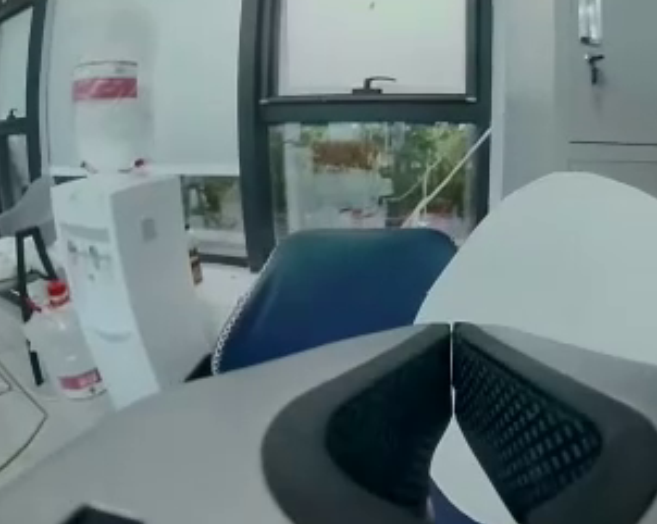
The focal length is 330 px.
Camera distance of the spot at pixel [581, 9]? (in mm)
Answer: Roughly 306mm.
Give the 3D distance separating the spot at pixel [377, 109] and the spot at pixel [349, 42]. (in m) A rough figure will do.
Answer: roughly 0.30m
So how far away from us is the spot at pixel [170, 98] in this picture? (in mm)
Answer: Around 1501mm.
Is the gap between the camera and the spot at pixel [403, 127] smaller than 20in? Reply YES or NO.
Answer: NO
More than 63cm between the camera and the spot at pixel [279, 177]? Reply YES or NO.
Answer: YES
